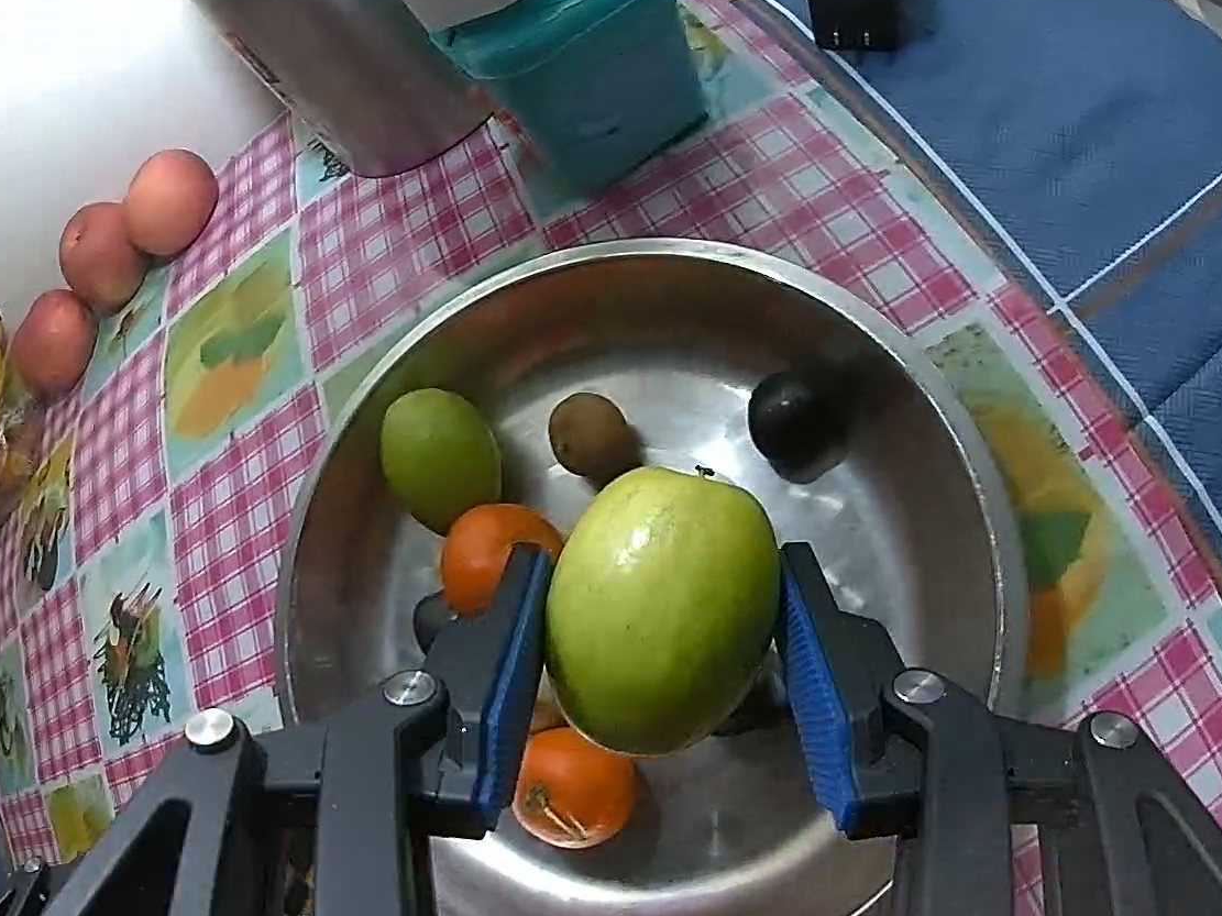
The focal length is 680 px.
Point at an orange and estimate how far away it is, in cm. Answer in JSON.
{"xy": [471, 563], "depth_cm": 18.5}
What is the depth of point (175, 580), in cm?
26.7
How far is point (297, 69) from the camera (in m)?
0.25
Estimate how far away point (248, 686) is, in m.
0.23
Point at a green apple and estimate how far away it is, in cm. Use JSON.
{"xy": [667, 577], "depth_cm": 9.4}
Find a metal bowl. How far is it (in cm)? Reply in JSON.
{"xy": [727, 901], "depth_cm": 15.2}
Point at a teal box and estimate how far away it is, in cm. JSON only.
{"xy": [587, 62], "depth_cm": 21.1}
